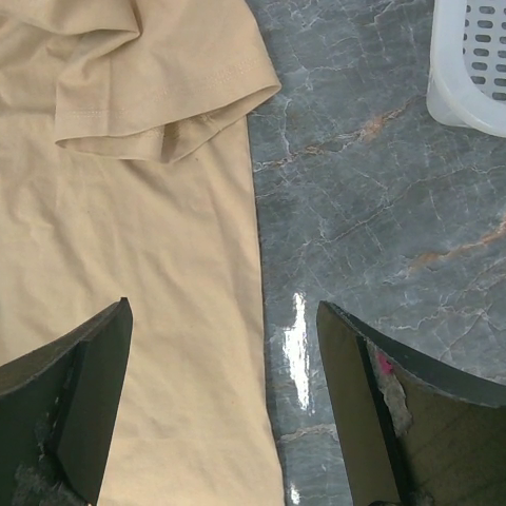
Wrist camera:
### The basket at (499, 57) is fixed in place; which horizontal direction should the cloth at (73, 171) be shifted to reach it?
right

### Ignoring left and right, is the basket at (499, 57) up or down from the cloth at (73, 171) in the picture?
up

### Would the gripper's fingertips stop short of the basket at (499, 57) on a forward move of 10 inches? Reply YES or NO.
NO

